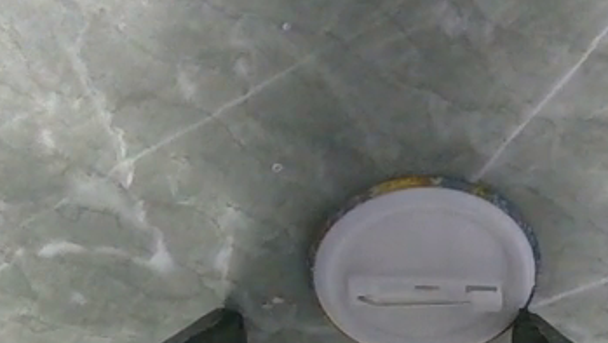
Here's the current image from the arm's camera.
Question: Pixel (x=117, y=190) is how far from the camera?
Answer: Approx. 5.4 in

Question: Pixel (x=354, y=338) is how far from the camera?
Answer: Approx. 5.8 in

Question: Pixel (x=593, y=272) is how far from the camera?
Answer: Approx. 5.4 in

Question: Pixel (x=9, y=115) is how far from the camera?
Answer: Approx. 5.2 in

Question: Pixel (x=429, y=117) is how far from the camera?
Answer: Approx. 4.9 in

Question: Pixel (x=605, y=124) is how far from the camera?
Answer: Approx. 4.7 in

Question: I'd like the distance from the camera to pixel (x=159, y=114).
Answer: Approx. 5.1 in

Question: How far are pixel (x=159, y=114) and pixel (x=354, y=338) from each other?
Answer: Approx. 2.2 in

